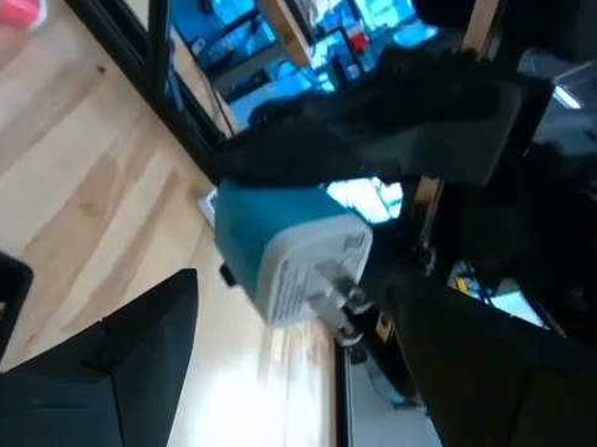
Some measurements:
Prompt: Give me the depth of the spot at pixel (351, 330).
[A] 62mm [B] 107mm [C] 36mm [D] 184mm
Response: B

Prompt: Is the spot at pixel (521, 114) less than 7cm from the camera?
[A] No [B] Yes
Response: A

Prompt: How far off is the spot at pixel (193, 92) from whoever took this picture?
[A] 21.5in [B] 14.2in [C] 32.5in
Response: A

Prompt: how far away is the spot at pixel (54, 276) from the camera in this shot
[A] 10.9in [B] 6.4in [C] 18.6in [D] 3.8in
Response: A

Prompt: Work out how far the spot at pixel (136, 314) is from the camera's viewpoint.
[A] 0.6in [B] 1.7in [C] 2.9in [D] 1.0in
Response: C

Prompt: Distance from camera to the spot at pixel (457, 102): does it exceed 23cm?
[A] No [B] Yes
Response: A

